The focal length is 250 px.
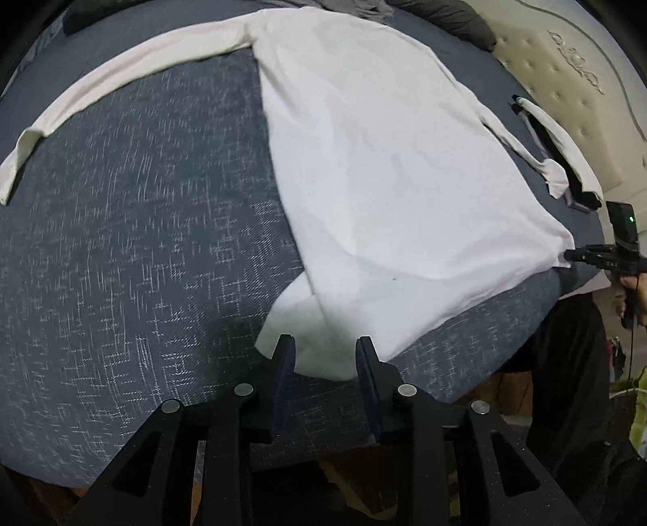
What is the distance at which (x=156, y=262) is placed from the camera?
0.430 ft

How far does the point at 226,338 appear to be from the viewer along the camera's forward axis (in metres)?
0.135

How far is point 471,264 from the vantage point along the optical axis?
0.185m

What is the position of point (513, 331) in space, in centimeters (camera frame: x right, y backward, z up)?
(20.9, -21.3, -6.2)

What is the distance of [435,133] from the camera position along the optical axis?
22.2 cm

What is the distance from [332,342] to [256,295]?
5.4cm

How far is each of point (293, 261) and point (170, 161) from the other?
123 mm

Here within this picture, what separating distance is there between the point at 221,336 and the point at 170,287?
45 millimetres

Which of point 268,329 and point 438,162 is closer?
point 268,329

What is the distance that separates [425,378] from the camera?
0.169 m

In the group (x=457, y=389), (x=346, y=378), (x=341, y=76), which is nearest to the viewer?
(x=346, y=378)

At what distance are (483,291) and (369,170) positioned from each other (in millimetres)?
141

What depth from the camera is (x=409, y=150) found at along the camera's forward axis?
20.0cm

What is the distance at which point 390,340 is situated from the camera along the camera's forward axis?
0.507 ft

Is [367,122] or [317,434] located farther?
[367,122]

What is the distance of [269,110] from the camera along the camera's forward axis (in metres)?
0.176

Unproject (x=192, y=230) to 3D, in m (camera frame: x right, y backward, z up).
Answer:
(-0.086, -0.142, 0.029)

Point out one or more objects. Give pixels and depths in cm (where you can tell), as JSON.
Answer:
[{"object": "beige quilted mattress", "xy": [574, 81]}, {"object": "white long-sleeved shirt", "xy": [384, 162], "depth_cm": 18.7}, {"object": "blue-grey bedspread", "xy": [141, 243], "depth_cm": 12.9}]
